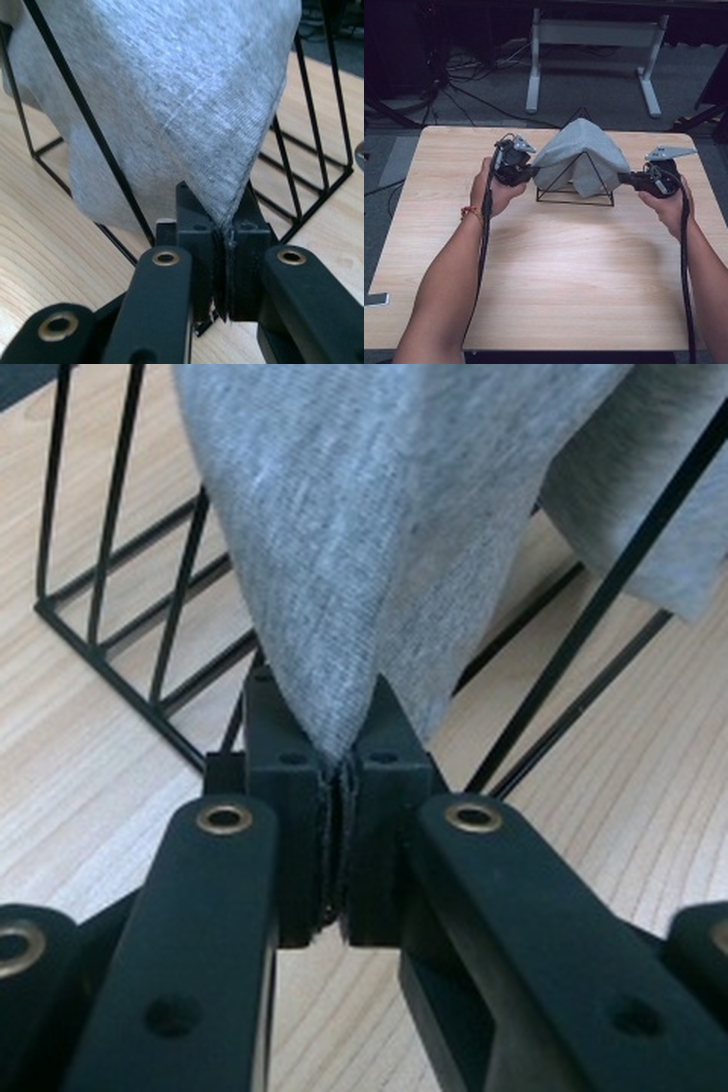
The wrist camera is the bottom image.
### distance from camera to the cloth located at x=380, y=532, in m? Tell me briefly.
It's roughly 0.086 m from the lens.

### Range to the surface at x=426, y=517, in m? Tell me briefly.
It's about 0.090 m away.

### What's the depth to the surface at x=344, y=796, in m? Tell me briefly.
Its depth is about 0.092 m.

### Find the distance between the surface at x=578, y=845 and the camera. In m, please. Tell me briefly.
Roughly 0.201 m from the viewpoint.

